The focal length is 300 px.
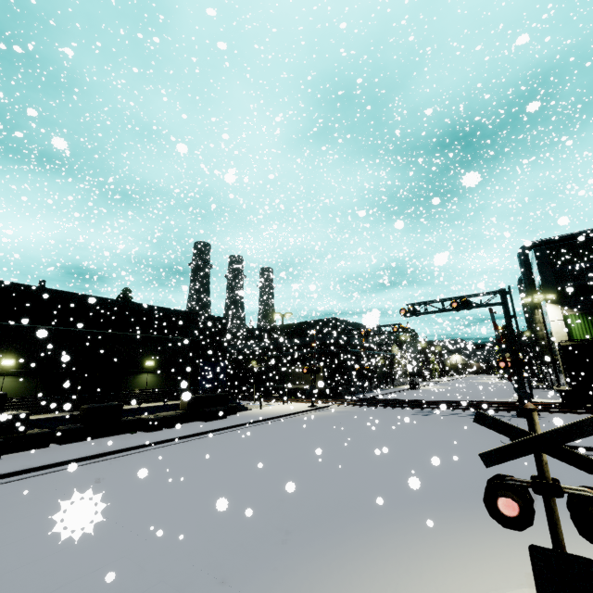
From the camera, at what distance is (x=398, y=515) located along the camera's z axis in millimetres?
7570

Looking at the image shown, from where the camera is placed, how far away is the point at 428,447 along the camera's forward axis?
46.3 feet

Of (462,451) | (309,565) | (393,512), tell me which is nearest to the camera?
(309,565)

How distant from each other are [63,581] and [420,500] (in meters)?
8.35

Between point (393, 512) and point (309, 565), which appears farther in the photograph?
point (393, 512)

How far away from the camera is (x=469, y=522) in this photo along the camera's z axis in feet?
23.5

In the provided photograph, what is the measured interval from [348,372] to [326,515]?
107ft

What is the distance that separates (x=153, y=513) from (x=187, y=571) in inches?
122

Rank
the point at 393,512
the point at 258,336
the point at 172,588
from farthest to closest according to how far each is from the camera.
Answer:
the point at 258,336 → the point at 393,512 → the point at 172,588

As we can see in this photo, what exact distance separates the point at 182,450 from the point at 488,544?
1320cm

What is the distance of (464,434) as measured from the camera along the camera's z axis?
54.5 ft

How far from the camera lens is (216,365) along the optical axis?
37875mm

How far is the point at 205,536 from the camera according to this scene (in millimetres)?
6832

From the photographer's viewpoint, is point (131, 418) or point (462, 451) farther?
point (131, 418)

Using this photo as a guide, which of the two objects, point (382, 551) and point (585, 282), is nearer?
point (382, 551)

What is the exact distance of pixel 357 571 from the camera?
18.1 feet

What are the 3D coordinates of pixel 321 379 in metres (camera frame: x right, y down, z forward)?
(3.18, 10.34, 36.97)

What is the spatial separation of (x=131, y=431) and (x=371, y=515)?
54.2 feet

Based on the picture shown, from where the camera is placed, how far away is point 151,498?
9.14m

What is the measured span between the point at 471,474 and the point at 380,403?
20622mm

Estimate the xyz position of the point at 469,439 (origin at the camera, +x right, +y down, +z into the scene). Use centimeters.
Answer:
(893, 740, 1532)

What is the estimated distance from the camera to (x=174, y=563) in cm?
589

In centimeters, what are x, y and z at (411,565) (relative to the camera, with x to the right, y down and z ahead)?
(219, 511, 563)
